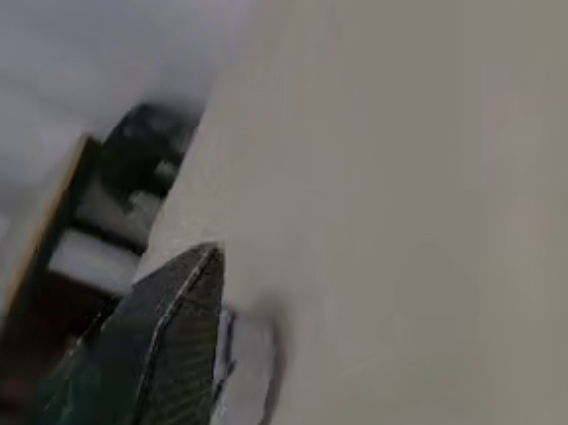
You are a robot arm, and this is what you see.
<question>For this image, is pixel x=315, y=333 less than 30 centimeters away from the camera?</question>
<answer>no</answer>
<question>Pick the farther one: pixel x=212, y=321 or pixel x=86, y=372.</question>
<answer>Pixel x=212, y=321 is the farther one.</answer>
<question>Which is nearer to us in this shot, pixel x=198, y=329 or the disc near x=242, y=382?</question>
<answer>That would be pixel x=198, y=329.</answer>
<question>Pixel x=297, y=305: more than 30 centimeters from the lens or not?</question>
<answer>yes</answer>
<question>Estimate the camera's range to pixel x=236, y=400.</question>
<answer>Maybe 39.5 centimeters.</answer>
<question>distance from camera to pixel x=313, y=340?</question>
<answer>38.3 centimeters from the camera.</answer>
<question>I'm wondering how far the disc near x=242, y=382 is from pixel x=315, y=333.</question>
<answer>Close to 4.6 centimeters.</answer>
